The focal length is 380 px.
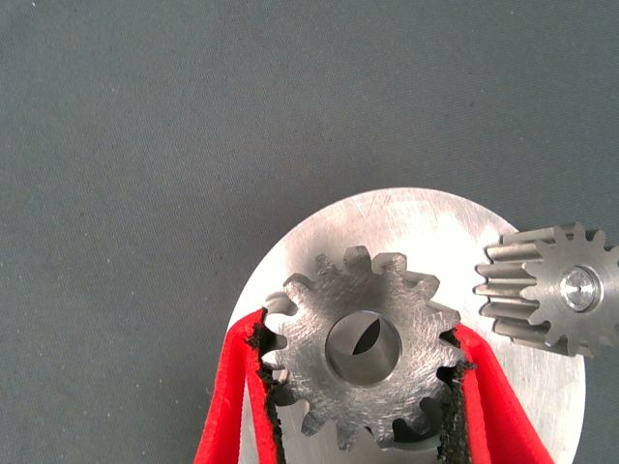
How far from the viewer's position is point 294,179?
0.137 m

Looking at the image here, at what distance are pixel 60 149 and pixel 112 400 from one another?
0.275 feet

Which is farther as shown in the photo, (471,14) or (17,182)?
(471,14)

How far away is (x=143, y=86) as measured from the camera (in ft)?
0.427

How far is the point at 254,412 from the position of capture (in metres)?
0.070

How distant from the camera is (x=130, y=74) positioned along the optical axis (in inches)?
5.11

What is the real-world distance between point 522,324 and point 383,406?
0.240 feet

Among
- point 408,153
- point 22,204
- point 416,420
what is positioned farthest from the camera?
point 408,153

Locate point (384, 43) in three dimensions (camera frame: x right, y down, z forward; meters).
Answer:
(0.027, -0.077, 0.149)

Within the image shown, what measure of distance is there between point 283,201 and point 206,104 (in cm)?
4.4

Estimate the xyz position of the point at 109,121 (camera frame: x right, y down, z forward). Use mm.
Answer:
(-70, -39, 127)

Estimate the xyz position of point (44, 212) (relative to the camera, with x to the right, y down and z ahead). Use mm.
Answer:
(-88, -8, 121)

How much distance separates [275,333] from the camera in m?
0.082

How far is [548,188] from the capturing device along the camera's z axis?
0.506 feet

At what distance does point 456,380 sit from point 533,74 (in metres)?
0.145

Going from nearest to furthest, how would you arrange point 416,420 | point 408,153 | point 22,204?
point 416,420 < point 22,204 < point 408,153

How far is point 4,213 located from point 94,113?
4.3 cm

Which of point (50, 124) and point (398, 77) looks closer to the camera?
point (50, 124)

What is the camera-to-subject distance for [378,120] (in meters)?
0.145

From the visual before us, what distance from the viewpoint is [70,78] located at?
0.126 m

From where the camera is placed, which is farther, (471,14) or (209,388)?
(471,14)

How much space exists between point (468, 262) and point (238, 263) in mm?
81

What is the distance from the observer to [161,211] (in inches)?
5.01
